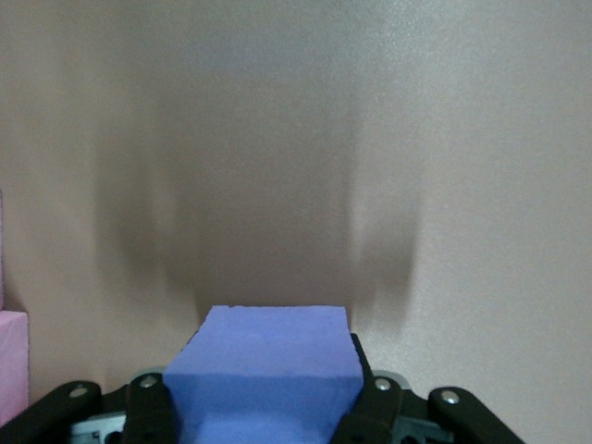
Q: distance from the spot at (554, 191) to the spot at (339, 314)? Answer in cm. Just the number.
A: 10.5
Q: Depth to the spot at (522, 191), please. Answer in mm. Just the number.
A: 151
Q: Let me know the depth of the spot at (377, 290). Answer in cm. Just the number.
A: 16.0
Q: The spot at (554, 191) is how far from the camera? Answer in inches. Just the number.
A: 5.9
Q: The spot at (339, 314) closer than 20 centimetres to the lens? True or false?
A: True
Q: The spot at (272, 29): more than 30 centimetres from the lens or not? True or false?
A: False
